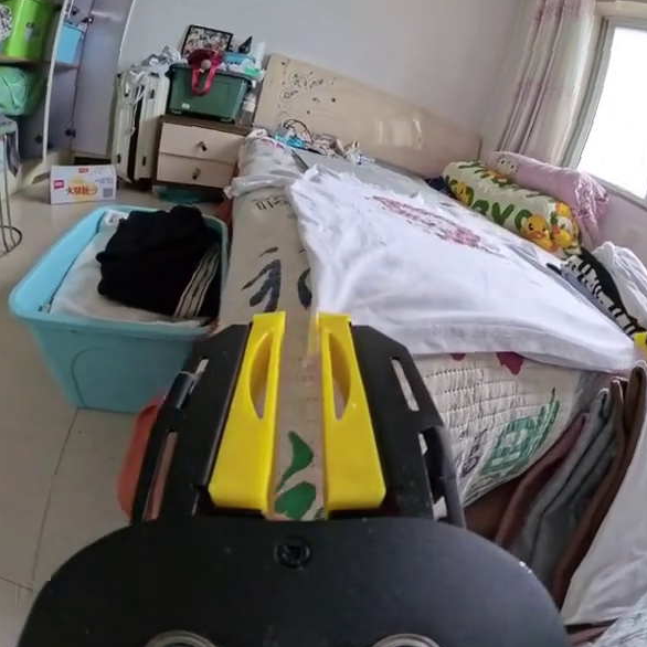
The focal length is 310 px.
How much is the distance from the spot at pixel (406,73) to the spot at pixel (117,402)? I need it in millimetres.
3331 mm
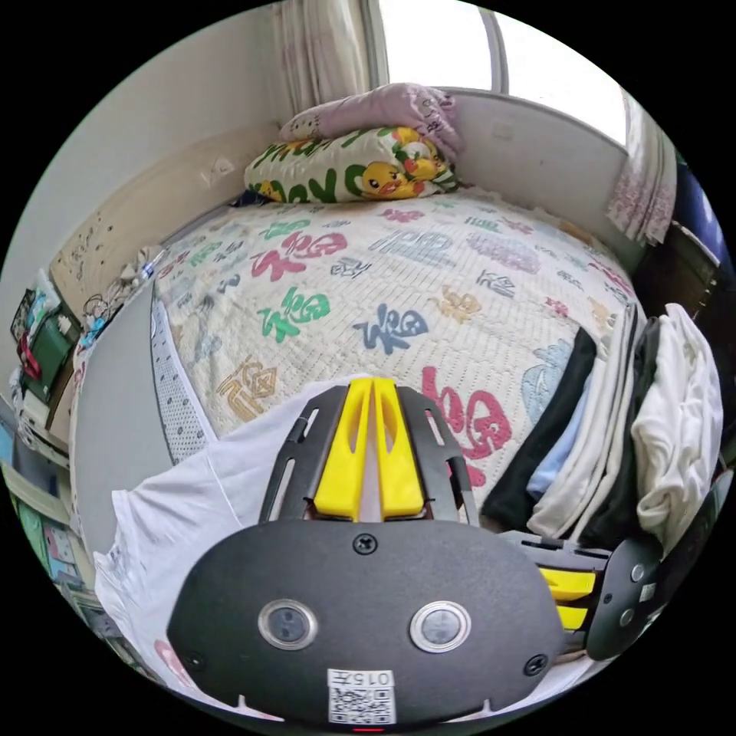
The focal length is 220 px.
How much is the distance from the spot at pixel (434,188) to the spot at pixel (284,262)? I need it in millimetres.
869 mm
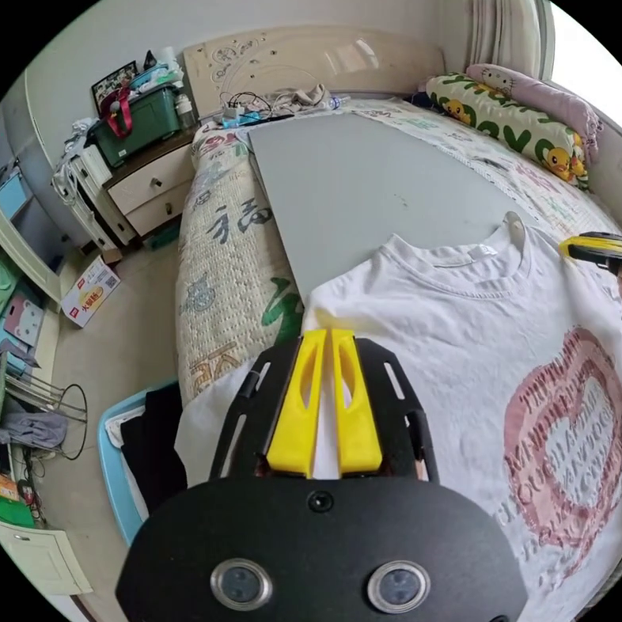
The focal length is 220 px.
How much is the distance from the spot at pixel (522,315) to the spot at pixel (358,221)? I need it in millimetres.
270 mm
